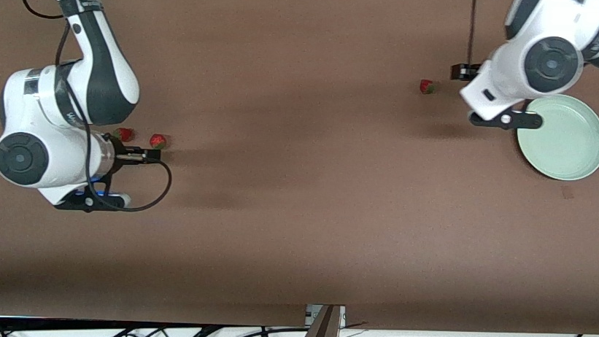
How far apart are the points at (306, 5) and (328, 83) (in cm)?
21.6
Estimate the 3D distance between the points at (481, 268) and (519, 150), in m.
0.27
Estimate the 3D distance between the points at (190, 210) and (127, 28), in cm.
48.1
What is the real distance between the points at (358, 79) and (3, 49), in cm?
86.5
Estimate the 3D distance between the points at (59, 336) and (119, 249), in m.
0.20
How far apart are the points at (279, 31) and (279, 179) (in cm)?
36.2
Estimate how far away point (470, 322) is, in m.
0.96
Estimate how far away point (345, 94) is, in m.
1.12
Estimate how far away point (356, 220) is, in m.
1.02
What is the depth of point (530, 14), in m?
0.62
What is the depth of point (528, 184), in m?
1.04
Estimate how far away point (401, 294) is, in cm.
97.6
